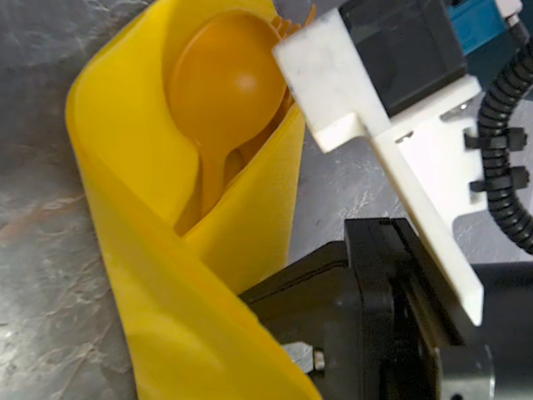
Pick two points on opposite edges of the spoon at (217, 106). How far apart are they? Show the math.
Actual size: about 3.5 cm
Edge pixels: (170, 75), (258, 133)
Size in pixels = sqrt((258 - 170)^2 + (133 - 75)^2) = 105 px
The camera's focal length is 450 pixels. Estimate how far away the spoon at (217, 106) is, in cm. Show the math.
Depth = focal length * actual size / size in pixels = 450 * 3.5 / 105 = 15.0 cm
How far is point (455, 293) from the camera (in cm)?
12.7
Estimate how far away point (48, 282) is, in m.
0.130
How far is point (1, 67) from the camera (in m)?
0.110
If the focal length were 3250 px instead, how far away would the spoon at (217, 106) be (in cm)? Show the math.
Depth = focal length * actual size / size in pixels = 3250 * 3.5 / 105 = 108.3 cm
